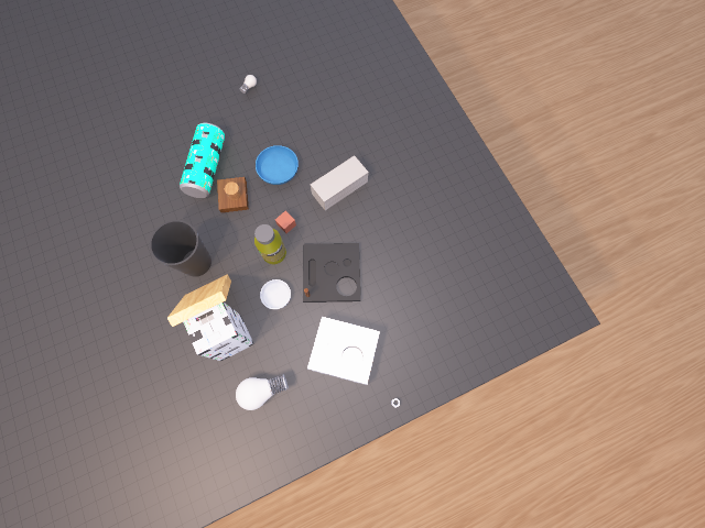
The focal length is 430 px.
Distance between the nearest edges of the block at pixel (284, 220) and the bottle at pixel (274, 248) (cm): 2
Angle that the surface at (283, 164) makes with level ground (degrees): 0
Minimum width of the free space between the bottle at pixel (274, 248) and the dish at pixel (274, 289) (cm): 3
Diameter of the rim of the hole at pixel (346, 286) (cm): 4
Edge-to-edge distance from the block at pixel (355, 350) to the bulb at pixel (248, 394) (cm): 4
